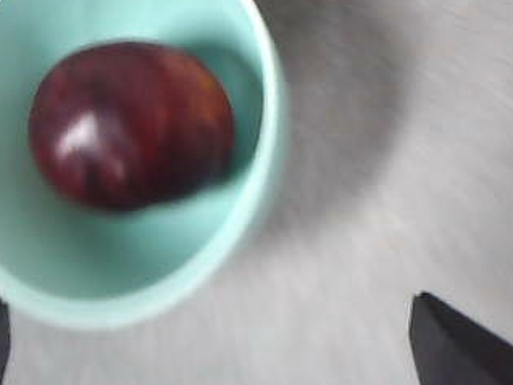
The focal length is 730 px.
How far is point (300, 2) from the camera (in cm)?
25.8
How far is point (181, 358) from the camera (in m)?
0.26
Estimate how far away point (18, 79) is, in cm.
26.4
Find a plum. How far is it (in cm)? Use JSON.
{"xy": [129, 121], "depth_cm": 21.0}
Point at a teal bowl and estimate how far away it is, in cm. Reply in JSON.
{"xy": [79, 268], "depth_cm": 24.4}
